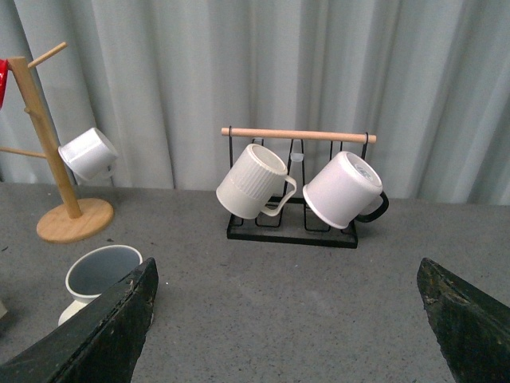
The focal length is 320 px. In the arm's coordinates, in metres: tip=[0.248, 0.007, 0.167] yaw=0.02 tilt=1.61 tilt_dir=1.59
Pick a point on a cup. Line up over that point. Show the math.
Cup: at (257, 175)
Where the gripper would land: below the picture
Error right in the picture ≈ -0.008 m
Error up in the picture ≈ 0.351 m
Picture right, in the arm's axes = (cos(yaw), sin(yaw)) = (cos(0.02), sin(0.02)) = (1.000, 0.020)
Picture up, in the arm's axes = (-sin(yaw), cos(yaw)) = (-0.020, 1.000)
Move = error right · picture right + error up · picture up = -0.008 · (1.000, 0.020) + 0.351 · (-0.020, 1.000) = (-0.015, 0.351) m
New position = tip + move = (0.248, 0.007) + (-0.015, 0.351) = (0.233, 0.358) m
Length of the move = √((-0.015)² + 0.351²) = 0.351 m
Lined up already (within 0.02 m)? 0.351 ≥ 0.02, so no
